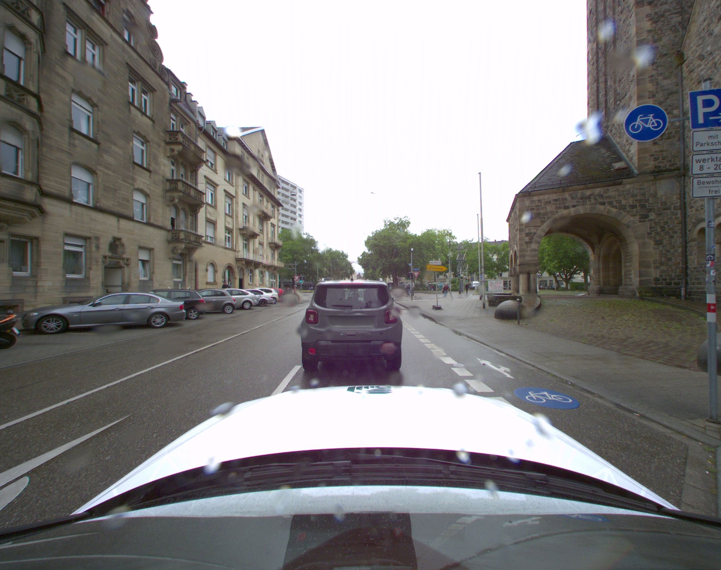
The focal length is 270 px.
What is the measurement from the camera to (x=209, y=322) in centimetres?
1290

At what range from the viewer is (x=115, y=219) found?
15.6 m

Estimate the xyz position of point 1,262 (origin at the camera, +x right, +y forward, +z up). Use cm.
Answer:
(-1439, 1068, 81)

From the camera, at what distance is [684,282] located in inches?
518

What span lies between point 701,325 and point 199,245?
27.3 meters

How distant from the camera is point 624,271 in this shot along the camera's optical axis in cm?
1543

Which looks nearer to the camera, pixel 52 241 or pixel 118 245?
pixel 52 241

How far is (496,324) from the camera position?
1003 centimetres

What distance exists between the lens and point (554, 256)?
5834 centimetres

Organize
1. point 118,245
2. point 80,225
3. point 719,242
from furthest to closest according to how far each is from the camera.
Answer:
point 118,245 > point 80,225 > point 719,242

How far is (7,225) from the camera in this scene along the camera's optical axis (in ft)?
34.9

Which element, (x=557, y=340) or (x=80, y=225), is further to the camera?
(x=80, y=225)

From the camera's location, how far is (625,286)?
50.0ft

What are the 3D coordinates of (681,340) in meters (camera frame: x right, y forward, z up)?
(7.51, 6.42, -1.33)

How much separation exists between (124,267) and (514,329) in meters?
21.0

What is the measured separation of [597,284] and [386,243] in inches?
2123

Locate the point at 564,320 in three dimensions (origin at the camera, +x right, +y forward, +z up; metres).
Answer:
(7.19, 9.76, -1.33)

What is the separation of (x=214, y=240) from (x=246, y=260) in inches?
214

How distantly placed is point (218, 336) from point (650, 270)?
66.1ft

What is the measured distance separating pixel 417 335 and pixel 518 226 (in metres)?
12.3

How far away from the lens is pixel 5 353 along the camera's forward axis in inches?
264

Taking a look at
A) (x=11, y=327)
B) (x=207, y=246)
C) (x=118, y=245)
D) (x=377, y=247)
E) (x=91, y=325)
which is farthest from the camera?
(x=377, y=247)
